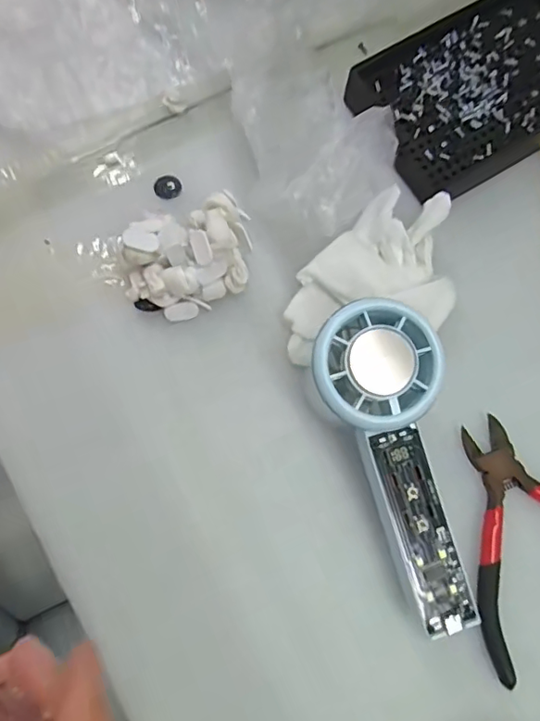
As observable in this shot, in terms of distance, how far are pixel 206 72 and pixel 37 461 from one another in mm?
240

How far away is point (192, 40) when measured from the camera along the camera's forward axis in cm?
33.5

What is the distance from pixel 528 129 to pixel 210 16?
0.643 ft

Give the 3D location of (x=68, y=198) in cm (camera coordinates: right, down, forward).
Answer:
(-11.4, -9.1, 32.1)

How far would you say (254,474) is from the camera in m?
0.288

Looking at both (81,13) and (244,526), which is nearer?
(244,526)

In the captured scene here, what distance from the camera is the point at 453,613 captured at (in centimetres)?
23.5

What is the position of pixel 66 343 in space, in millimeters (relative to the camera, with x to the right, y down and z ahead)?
(-106, -8, 291)

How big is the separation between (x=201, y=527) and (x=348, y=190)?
0.181 m

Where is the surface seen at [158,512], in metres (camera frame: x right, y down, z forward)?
(-0.058, 0.080, 0.281)

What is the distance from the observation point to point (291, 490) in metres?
0.285

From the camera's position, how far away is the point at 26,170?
1.066 ft

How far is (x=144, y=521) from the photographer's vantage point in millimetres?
279

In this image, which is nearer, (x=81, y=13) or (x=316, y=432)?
(x=316, y=432)

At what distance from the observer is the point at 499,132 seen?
12.57 inches

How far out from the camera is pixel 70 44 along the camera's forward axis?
0.325 meters

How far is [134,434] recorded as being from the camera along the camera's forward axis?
290 mm

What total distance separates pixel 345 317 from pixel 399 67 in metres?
0.178

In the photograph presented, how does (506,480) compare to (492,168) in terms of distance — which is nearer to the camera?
(506,480)

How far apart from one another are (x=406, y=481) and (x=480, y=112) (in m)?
0.218

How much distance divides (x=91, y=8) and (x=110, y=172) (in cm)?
9.4
